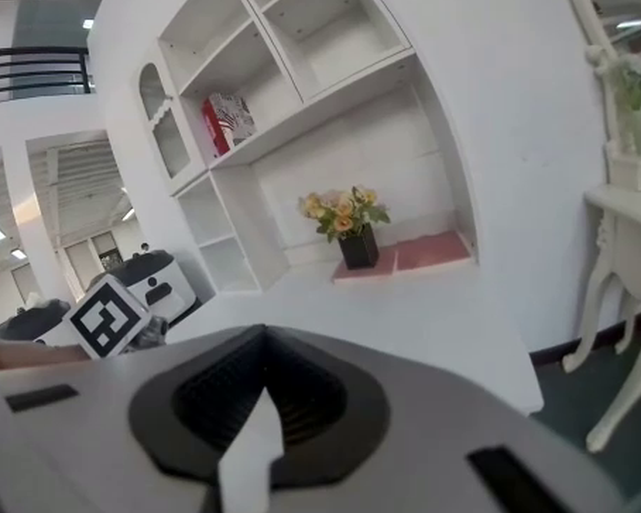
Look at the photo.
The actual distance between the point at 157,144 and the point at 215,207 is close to 0.404m.
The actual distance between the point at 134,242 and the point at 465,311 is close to 6.852m.
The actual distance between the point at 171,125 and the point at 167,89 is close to 0.142m.
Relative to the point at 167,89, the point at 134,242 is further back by 4.069m.
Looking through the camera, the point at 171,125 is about 0.604m away.
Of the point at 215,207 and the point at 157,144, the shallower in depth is the point at 157,144.
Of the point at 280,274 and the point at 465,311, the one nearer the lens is the point at 465,311.
